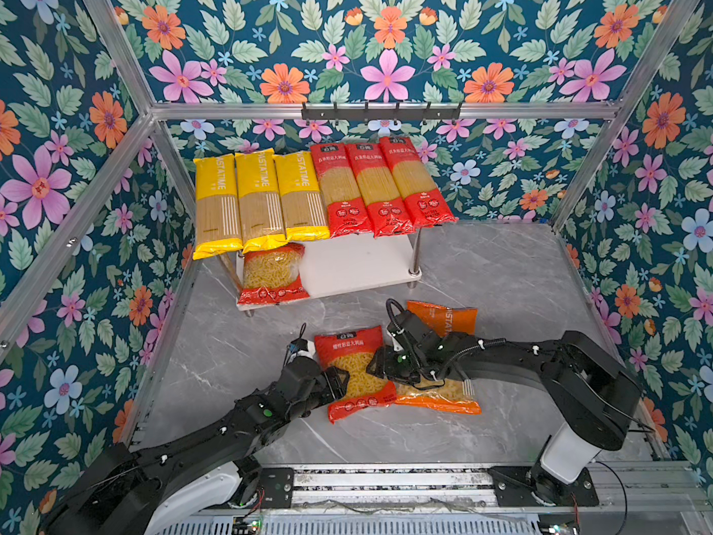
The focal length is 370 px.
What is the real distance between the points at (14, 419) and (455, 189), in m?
1.14
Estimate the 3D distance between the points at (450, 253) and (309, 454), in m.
0.68
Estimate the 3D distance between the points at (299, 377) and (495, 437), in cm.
47.8
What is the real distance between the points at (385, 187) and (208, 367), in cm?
62.0
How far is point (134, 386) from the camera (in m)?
0.93
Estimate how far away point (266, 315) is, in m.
1.02
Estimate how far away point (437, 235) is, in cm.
119.4
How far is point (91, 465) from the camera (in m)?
0.45
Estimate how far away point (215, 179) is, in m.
0.81
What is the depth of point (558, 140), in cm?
103.4
